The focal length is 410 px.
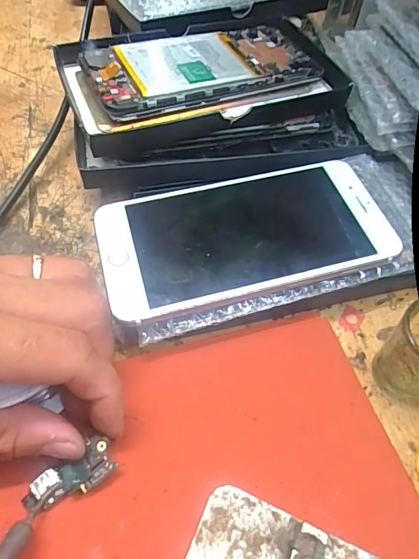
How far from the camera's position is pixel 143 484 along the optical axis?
0.573 feet

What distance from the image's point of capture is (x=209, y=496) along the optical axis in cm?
17.2

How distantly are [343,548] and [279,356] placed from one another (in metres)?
0.084

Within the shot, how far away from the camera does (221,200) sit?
0.232 metres

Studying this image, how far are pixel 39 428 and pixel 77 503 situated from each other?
0.038 meters

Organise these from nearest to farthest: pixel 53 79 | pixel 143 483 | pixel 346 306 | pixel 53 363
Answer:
pixel 53 363, pixel 143 483, pixel 346 306, pixel 53 79

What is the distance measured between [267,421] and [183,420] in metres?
0.040

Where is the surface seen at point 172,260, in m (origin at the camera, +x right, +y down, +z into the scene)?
(-0.019, -0.010, 0.211)

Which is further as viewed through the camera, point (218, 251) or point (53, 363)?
point (218, 251)

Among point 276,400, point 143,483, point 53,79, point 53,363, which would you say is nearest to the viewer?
point 53,363

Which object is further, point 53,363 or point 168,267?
point 168,267

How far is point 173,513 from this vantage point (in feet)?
0.555

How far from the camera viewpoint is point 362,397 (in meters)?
0.202

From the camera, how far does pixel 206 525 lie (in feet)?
0.543

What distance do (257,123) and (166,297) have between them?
0.451ft

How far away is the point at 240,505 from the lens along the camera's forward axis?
0.170 m

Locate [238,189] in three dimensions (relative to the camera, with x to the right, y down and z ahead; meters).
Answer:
(0.017, -0.052, 0.238)

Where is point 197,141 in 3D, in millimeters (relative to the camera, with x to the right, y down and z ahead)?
(-7, -88, 259)

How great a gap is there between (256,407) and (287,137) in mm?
176

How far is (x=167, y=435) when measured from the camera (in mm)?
187

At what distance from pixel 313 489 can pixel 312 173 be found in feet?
0.555

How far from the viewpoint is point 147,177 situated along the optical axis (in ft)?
0.824

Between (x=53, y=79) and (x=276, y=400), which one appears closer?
(x=276, y=400)
